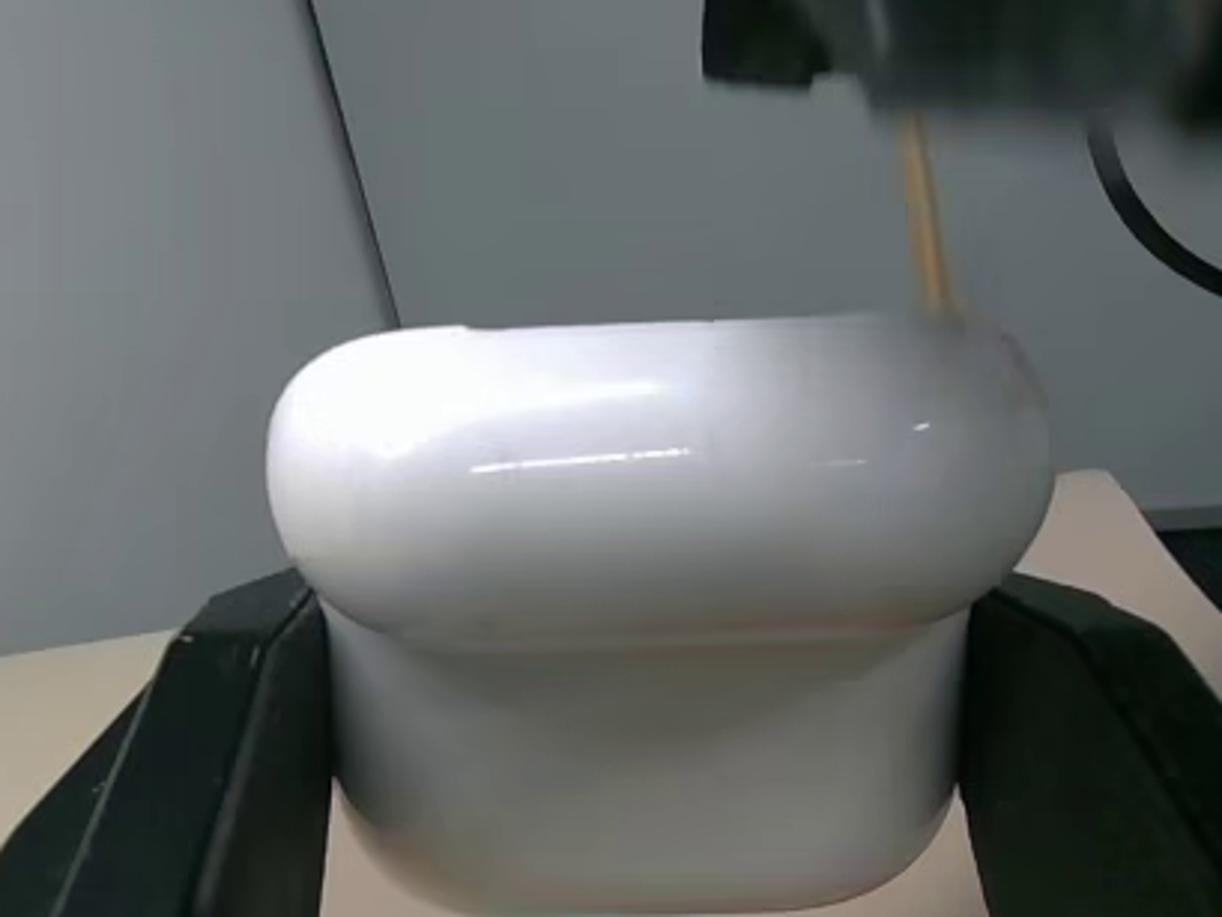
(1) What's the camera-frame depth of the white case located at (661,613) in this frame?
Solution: approx. 7.5 cm
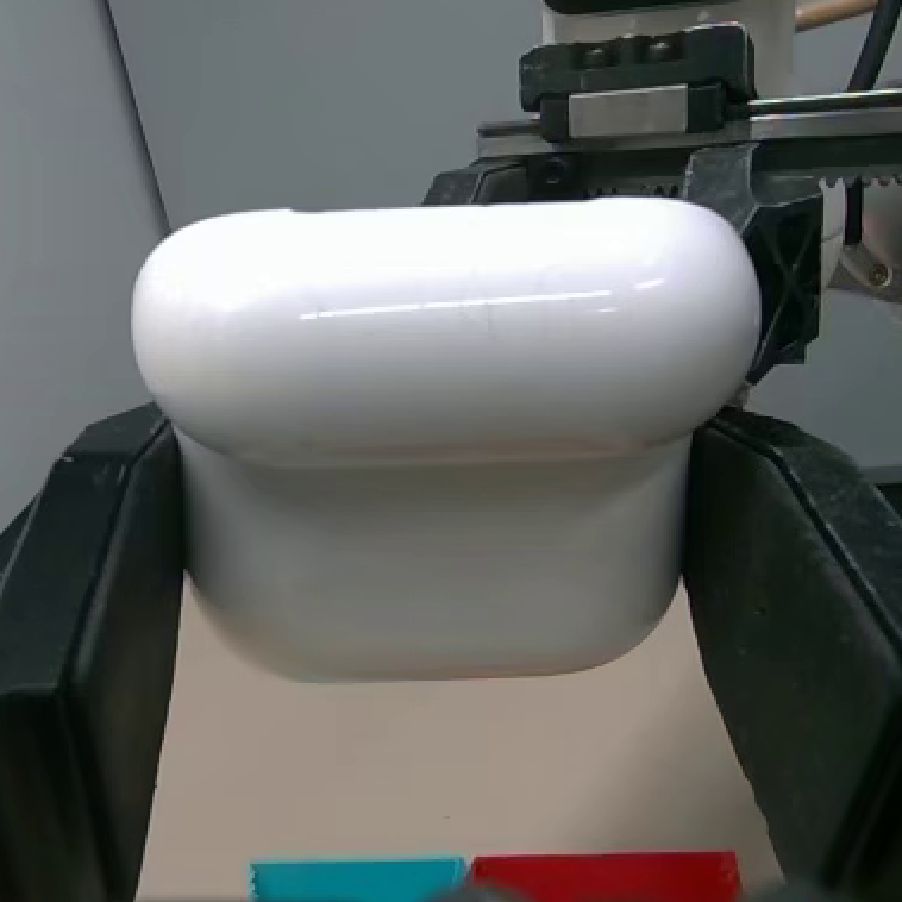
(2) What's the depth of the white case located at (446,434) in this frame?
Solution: approx. 7.6 cm
